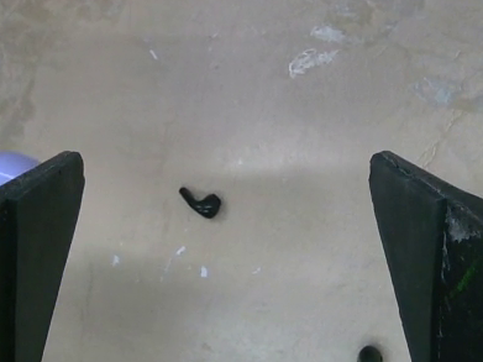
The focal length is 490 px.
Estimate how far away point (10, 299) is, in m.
0.102
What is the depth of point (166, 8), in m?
0.359
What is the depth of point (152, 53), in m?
0.359
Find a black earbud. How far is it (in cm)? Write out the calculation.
Position in the image: (199, 206)
Edge pixels: (184, 199), (219, 208)
Apparent span = sqrt((219 - 184)^2 + (208 - 199)^2) = 36 px
True span: about 2.4 cm
Distance from the camera = focal length * true span / apparent span = 490 * 2.4 / 36 = 32.7 cm
